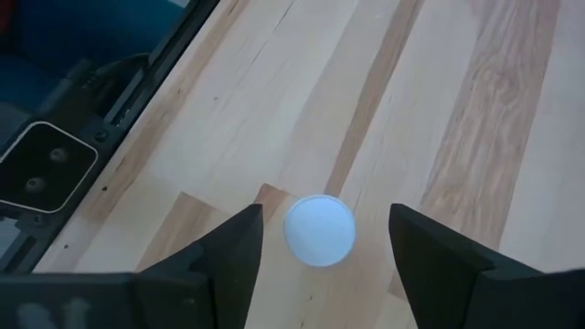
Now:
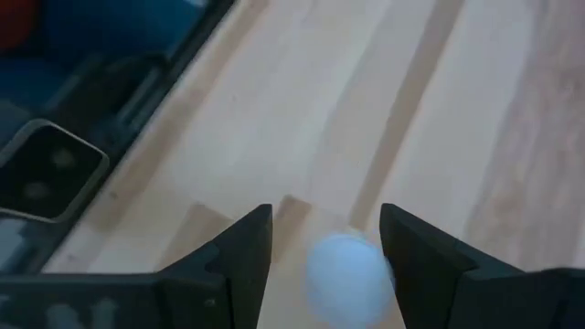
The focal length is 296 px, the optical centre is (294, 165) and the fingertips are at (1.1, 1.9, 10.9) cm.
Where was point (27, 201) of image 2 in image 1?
[26, 195]
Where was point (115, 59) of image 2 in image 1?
[104, 61]
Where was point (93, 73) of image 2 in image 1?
[85, 76]
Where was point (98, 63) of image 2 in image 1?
[89, 67]
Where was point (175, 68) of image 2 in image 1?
[159, 69]
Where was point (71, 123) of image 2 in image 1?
[65, 123]
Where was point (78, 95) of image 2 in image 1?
[71, 97]
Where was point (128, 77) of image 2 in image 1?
[116, 79]
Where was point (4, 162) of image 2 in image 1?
[3, 158]
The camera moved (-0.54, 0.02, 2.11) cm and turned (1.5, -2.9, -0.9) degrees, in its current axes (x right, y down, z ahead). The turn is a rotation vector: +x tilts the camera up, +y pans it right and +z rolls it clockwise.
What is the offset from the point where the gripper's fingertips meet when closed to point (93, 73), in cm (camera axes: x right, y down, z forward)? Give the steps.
Match in image 1: (85, 76)
Lens distortion: small
Corrected for the turn = (85, 76) rotated by (-1.5, 2.9, 0.9) degrees = (109, 84)
Parallax in x = 109 - 93 = 16 px
Pixels from centre = 109 - 294 = -185 px
Depth = (focal length * move right - pixels from centre * move ahead) / parallax = (296 * (-0.54) - (-185) * 2.11) / 16 = (-159.84 - (-390.35)) / 16 = 230.51 / 16 = 14.4 cm
Right of the camera: about -9.9 cm
Down from the camera: about -4.6 cm
Offset = (right, down, depth) - fingertips = (-9.9, -4.6, 14.4) - (1.1, 1.9, 10.9) = (-11.0, -6.5, 3.5) cm
Between the fingers? no
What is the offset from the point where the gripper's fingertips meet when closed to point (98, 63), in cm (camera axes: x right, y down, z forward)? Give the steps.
Match in image 1: (89, 67)
Lens distortion: small
Corrected for the turn = (89, 67) rotated by (-1.5, 2.9, 0.9) degrees = (113, 76)
Parallax in x = 113 - 98 = 15 px
Pixels from centre = 113 - 294 = -181 px
Depth = (focal length * move right - pixels from centre * move ahead) / parallax = (296 * (-0.54) - (-181) * 2.11) / 15 = (-159.84 - (-381.91)) / 15 = 222.07 / 15 = 14.8 cm
Right of the camera = (x - centre x) * depth / focal length = (98 - 294) * 14.8 / 296 = -9.8 cm
Down from the camera = (y - centre y) * depth / focal length = (63 - 165) * 14.8 / 296 = -5.1 cm
Offset = (right, down, depth) - fingertips = (-9.8, -5.1, 14.8) - (1.1, 1.9, 10.9) = (-10.9, -7.0, 3.9) cm
Between the fingers? no
